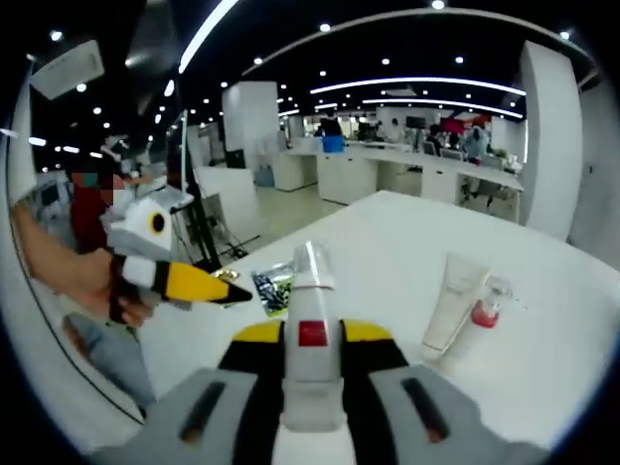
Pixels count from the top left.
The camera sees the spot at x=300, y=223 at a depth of 244 cm.
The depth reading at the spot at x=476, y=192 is 235 cm.
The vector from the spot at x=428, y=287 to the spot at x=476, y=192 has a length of 307 cm.
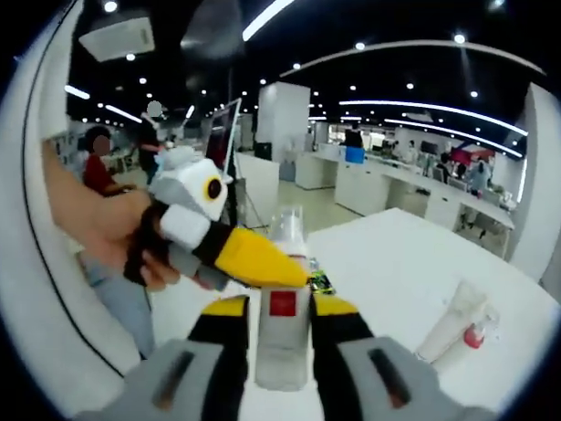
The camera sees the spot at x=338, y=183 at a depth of 306 cm.
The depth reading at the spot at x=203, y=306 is 33 cm.
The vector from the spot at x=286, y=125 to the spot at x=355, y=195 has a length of 259 cm.
